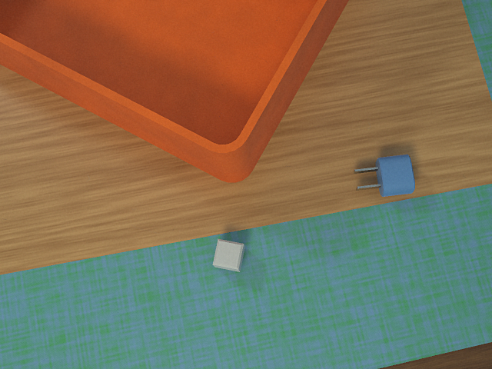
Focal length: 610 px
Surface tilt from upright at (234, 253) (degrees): 89 deg
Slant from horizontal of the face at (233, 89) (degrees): 0 deg
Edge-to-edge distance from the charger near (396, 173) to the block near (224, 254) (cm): 9 cm
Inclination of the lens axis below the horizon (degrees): 75 deg
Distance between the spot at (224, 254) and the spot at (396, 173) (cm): 13 cm
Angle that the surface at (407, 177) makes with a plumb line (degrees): 89 deg
